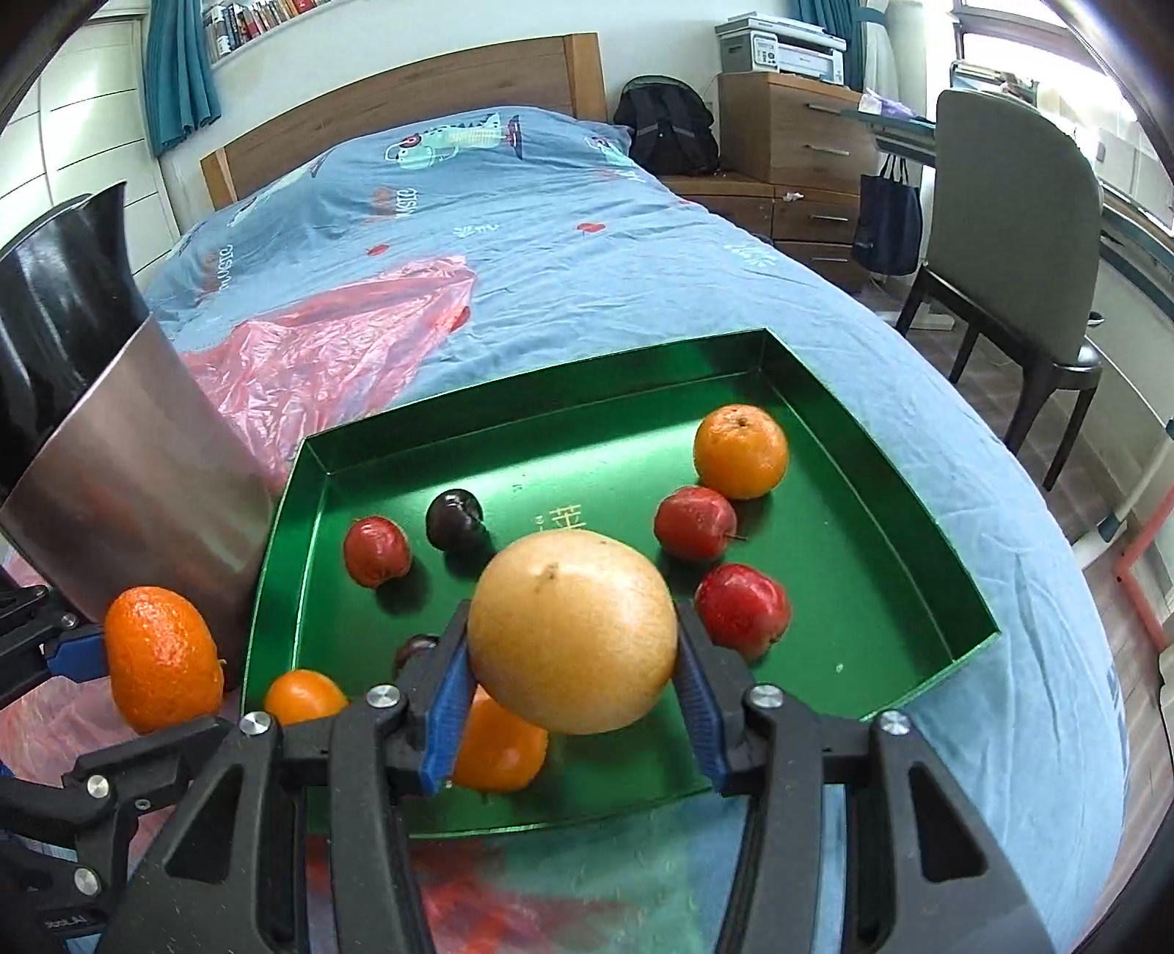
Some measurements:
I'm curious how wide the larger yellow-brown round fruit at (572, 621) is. 1.8 in
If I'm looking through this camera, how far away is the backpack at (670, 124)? 43.7 in
